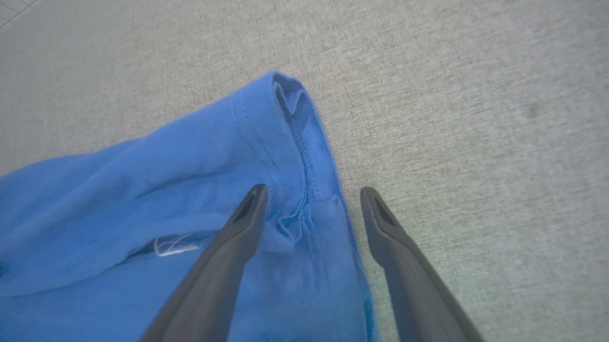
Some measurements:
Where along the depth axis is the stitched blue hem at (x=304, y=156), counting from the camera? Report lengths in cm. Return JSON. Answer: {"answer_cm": 11.5}
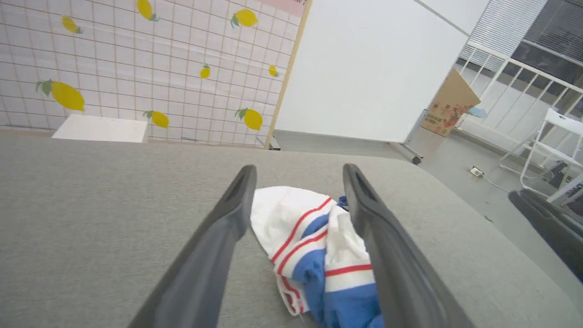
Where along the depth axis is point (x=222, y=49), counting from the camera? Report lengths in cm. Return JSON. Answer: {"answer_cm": 68.1}
